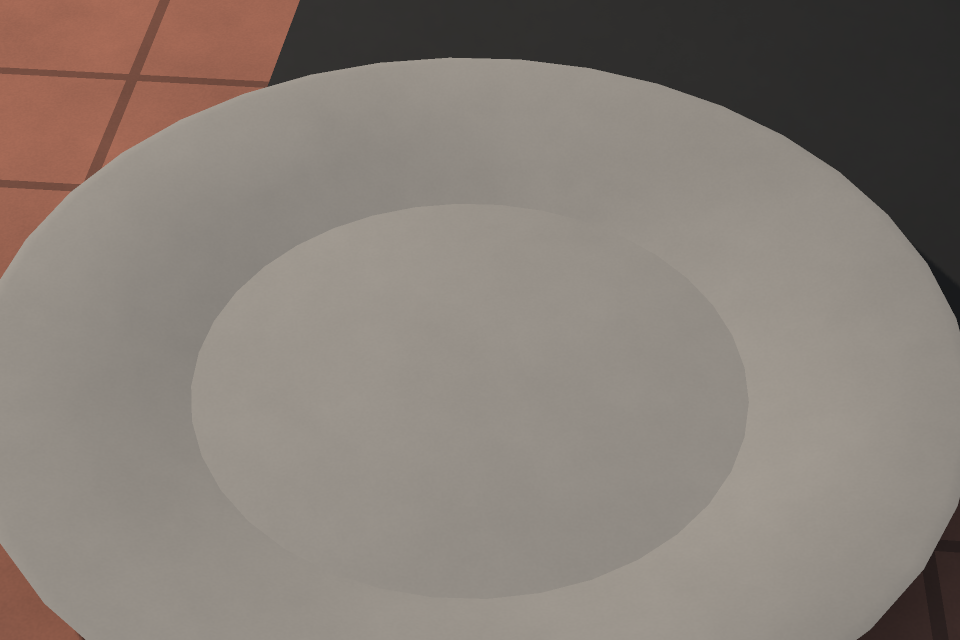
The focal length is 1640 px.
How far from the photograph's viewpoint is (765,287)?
1.433 feet

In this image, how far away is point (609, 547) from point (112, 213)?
0.17 metres

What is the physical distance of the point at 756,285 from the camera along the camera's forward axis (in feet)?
1.44

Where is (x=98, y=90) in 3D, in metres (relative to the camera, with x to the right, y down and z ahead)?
(-0.120, -0.072, 0.516)

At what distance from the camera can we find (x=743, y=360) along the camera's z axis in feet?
1.39

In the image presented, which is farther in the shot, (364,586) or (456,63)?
(456,63)

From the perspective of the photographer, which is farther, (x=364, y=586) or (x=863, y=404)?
(x=863, y=404)

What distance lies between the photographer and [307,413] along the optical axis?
40.7cm

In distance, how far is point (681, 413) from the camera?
1.340ft

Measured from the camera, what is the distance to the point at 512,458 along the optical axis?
39.7 cm

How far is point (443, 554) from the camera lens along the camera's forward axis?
0.38m

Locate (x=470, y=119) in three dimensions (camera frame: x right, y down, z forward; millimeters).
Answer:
(-3, -59, 484)

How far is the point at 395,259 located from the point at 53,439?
0.11 meters

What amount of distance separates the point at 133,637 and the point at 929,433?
0.19 m

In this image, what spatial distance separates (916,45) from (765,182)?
0.11 metres

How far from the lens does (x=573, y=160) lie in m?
0.47

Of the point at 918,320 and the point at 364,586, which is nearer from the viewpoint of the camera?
the point at 364,586
